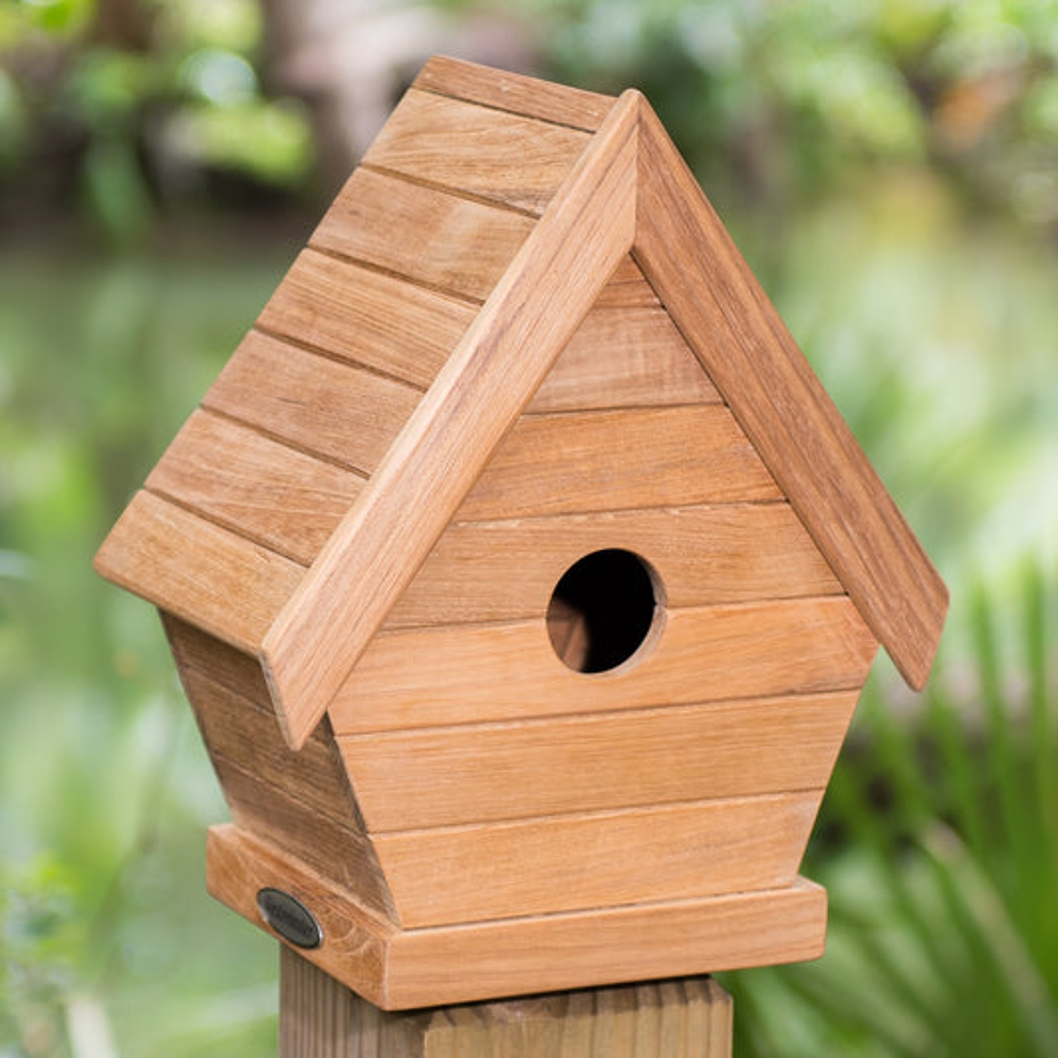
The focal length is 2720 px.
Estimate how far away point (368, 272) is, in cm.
82.9
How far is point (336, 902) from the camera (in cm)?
82.4
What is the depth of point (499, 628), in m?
0.79
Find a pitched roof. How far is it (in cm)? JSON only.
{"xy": [499, 362], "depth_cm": 76.3}
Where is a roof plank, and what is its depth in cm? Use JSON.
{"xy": [459, 425], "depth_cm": 76.0}
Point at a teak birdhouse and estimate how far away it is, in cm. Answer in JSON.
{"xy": [519, 566], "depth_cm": 79.2}
